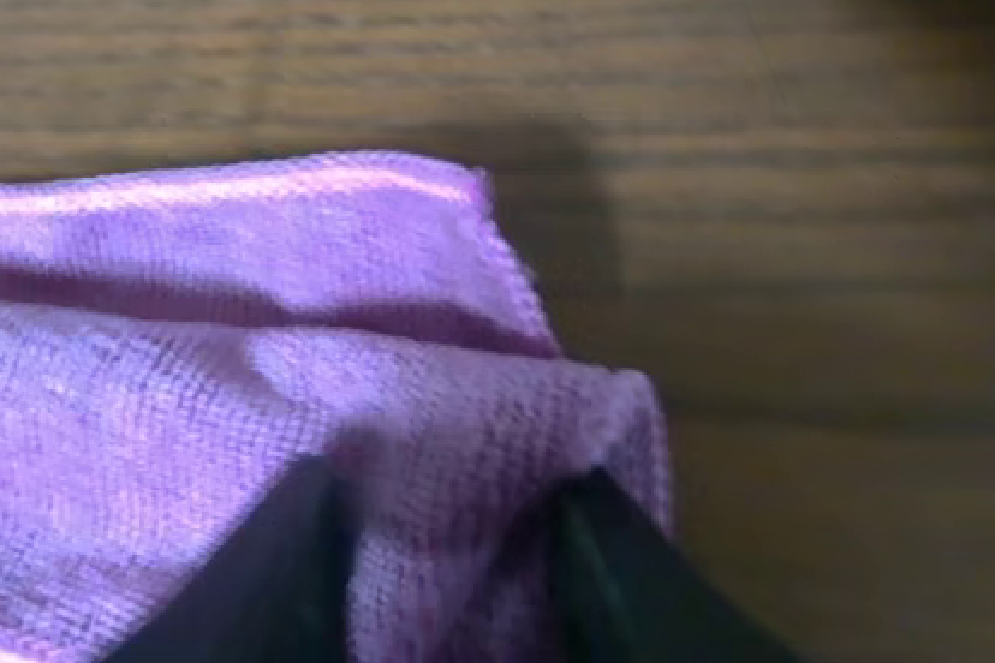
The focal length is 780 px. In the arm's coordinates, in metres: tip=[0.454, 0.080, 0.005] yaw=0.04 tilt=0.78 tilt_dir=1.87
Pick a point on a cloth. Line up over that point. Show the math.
Cloth: pixel (8, 375)
Where the gripper would land: (428, 513)
Error right in the picture ~ -0.064 m
Error up in the picture ~ 0.019 m
Picture right, in the arm's axes = (cos(yaw), sin(yaw)) = (cos(0.04), sin(0.04)) = (0.999, 0.040)
Picture up, in the arm's axes = (-sin(yaw), cos(yaw)) = (-0.040, 0.999)
Move = error right * picture right + error up * picture up = -0.064 * (0.999, 0.040) + 0.019 * (-0.040, 0.999) = (-0.065, 0.016) m
Target = tip + move = (0.454, 0.080) + (-0.065, 0.016) = (0.389, 0.096) m
Distance to move = sqrt((-0.065)**2 + 0.016**2) = 0.067 m
Lined up before moving (within 0.02 m)? 0.067 >= 0.02, so no
